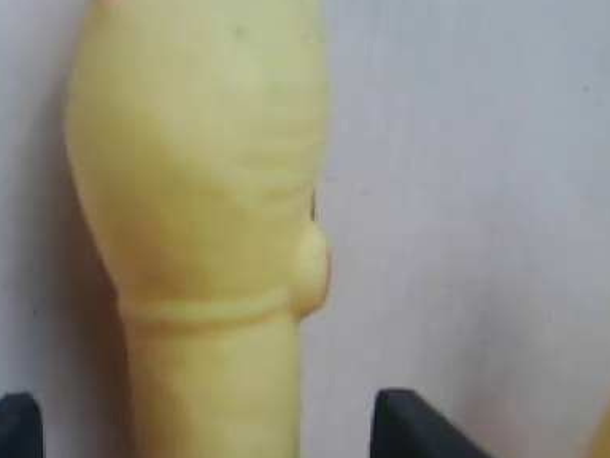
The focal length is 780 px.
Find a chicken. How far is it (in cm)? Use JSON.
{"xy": [199, 97], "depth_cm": 8.6}
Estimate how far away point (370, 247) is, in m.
0.163
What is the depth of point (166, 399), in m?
0.099
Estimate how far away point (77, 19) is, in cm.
13.5
